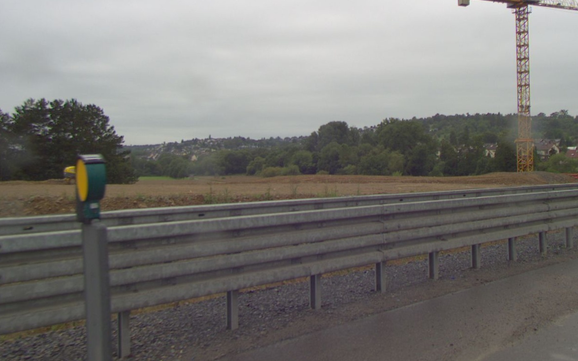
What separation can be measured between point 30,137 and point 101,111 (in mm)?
10642

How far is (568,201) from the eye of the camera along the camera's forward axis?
824 cm

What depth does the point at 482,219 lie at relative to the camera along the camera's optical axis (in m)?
6.73

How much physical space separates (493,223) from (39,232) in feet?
27.8

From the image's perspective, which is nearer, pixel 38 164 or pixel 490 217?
pixel 490 217

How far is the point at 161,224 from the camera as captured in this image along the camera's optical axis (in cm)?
1130

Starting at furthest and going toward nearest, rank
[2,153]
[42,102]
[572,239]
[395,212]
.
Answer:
1. [42,102]
2. [2,153]
3. [572,239]
4. [395,212]

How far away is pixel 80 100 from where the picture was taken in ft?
258

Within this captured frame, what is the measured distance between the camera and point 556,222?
7.99 metres

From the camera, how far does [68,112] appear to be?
7785 cm

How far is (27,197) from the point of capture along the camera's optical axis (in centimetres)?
1069

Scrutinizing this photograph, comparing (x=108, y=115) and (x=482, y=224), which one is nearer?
(x=482, y=224)

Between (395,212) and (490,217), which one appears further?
(490,217)

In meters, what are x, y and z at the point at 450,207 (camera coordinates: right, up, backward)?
(2.14, -0.34, -6.39)

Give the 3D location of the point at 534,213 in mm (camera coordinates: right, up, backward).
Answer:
(3883, -494, -7606)

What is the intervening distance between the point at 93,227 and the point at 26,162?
2779 inches

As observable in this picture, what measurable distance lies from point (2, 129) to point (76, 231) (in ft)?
238

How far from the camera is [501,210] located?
23.0 feet

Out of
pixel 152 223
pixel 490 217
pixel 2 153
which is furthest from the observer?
pixel 2 153

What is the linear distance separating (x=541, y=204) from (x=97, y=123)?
78320 millimetres

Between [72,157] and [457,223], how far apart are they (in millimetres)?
77384

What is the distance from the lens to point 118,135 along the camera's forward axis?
258 feet

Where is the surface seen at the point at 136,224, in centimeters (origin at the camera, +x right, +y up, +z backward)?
(-337, -92, -1108)
